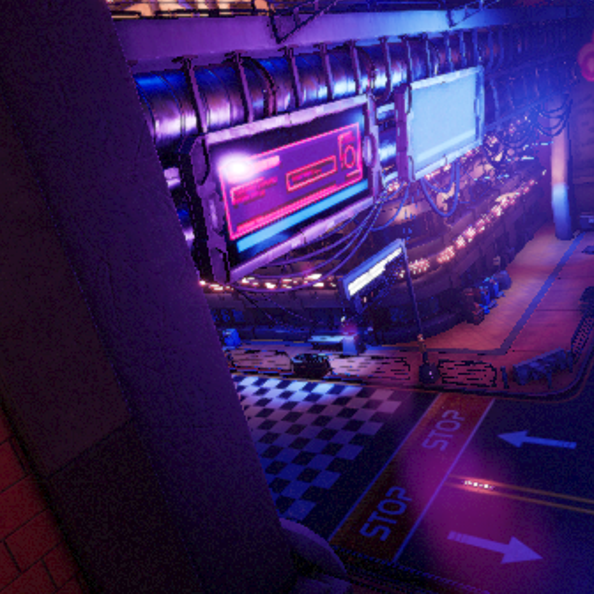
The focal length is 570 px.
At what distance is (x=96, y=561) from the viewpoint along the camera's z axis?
7.07m

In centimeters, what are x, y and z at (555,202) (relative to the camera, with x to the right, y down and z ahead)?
(1923, -701, 4097)

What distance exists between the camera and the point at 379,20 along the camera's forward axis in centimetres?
1697

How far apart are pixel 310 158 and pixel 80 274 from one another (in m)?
7.41

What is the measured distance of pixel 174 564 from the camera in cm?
797

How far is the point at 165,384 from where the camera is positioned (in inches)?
368

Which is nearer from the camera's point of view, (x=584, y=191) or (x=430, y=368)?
(x=430, y=368)

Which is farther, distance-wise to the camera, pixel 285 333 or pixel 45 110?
pixel 285 333

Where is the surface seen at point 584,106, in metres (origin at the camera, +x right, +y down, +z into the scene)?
(21.36, -14.10, 40.92)

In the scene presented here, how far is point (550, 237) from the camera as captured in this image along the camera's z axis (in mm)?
43187

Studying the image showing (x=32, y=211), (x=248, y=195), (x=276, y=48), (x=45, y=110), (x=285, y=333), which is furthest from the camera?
(x=285, y=333)

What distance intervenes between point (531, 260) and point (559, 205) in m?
5.18

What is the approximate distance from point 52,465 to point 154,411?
102 inches

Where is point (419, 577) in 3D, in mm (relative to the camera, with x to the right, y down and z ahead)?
(3376, 7646, 15283)

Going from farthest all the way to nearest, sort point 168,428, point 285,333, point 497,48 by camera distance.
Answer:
point 285,333
point 497,48
point 168,428

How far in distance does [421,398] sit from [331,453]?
5.27m

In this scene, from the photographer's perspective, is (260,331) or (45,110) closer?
(45,110)

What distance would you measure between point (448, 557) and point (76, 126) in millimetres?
15863

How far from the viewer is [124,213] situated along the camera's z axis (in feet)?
28.9

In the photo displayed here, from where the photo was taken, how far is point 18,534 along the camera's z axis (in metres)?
6.68

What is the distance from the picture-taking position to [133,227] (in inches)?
352

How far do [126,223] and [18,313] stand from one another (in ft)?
9.19

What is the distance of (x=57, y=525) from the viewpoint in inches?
277
